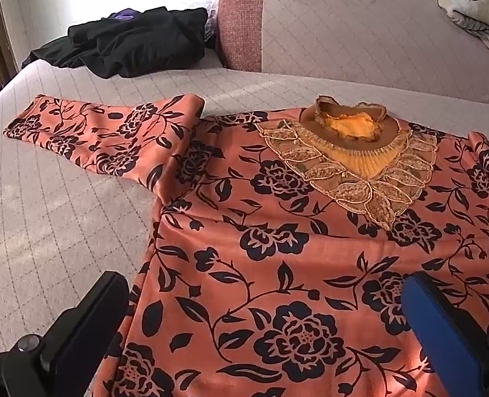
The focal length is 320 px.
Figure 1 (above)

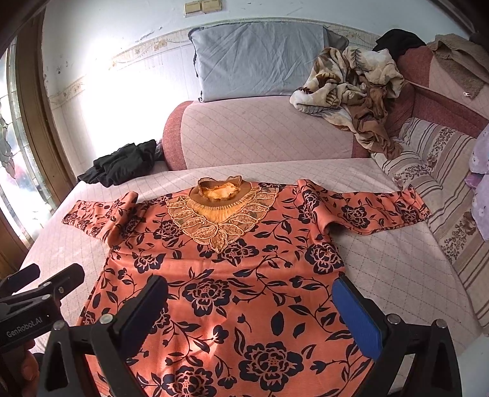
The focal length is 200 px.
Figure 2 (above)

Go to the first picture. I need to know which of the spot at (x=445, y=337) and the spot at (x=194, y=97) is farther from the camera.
the spot at (x=194, y=97)

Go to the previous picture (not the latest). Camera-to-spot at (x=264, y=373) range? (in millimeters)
approx. 238 mm

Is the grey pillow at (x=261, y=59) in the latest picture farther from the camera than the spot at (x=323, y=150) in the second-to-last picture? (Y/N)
Y

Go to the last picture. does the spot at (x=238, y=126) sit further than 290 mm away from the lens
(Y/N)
Y

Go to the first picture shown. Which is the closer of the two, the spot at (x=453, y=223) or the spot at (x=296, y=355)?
the spot at (x=296, y=355)

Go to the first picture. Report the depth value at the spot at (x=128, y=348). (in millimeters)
approx. 246 mm

